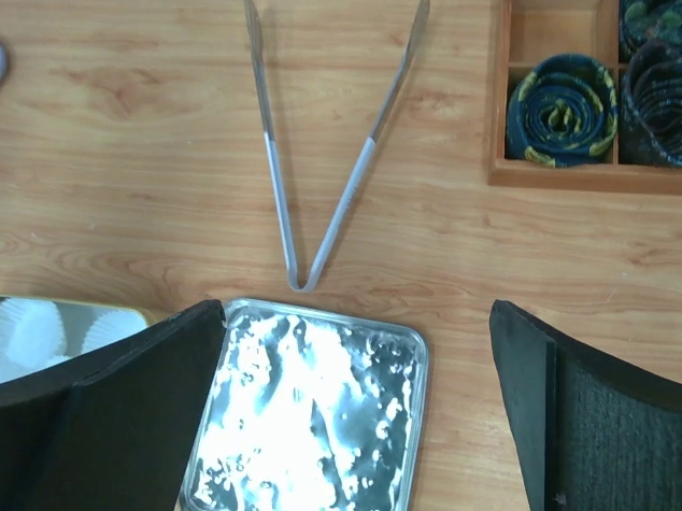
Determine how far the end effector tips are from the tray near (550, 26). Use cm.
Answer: About 38.8 centimetres
